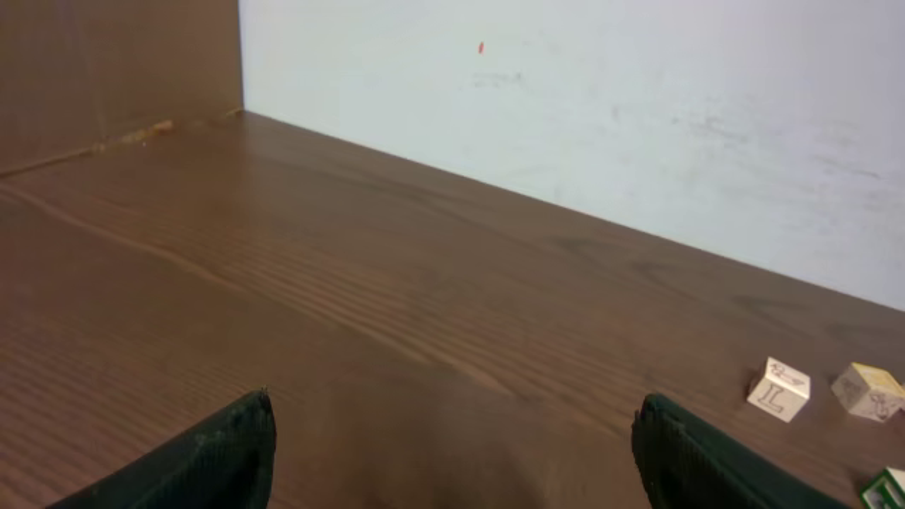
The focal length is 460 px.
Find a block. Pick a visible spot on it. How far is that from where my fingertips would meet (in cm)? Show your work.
Where the fingertips would meet: pixel (452, 418), depth: about 9.5 cm
Block: pixel (781, 386), depth: about 33.8 cm
Forward = object depth - fingertip depth = 33.8 - 9.5 = 24.3 cm
Right of the fingertips: about 24.2 cm
Down from the fingertips: about 6.4 cm
Distance = sqrt(forward^2 + right^2 + down^2) = sqrt(24.3^2 + 24.2^2 + 6.4^2) = 34.9 cm
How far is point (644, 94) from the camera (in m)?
0.519
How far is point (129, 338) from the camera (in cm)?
30.1
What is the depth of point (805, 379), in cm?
34.6
